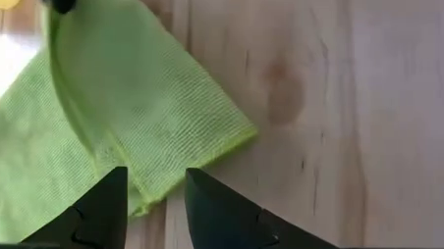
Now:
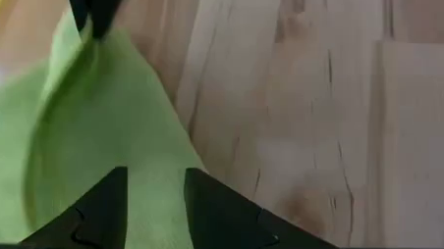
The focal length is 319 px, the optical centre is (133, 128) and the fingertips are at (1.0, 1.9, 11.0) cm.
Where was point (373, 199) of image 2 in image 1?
[343, 48]
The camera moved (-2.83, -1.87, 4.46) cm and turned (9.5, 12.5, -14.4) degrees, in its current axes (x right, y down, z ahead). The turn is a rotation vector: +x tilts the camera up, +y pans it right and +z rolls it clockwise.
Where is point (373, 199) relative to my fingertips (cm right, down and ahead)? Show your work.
Same point in image 1: (343, 48)
Lens distortion: small
Corrected for the turn = (343, 48) rotated by (-9.5, -12.5, 14.4) degrees = (258, 147)
Parallax in x = 258 - 373 = -115 px
Pixels from centre = 258 - 133 = 125 px
Depth = (focal length * move right - pixels from centre * move ahead) / parallax = (319 * (-2.83) - 125 * 4.46) / (-115) = (-902.77 - 557.5) / (-115) = -1460.27 / (-115) = 12.7 cm
Right of the camera ~ 9.7 cm
Down from the camera ~ 2.9 cm
From the fingertips = (right, down, depth) - fingertips = (9.7, 2.9, 12.7) - (1.0, 1.9, 11.0) = (8.7, 1.0, 1.7) cm
Would closing now pinch that exact spot? no
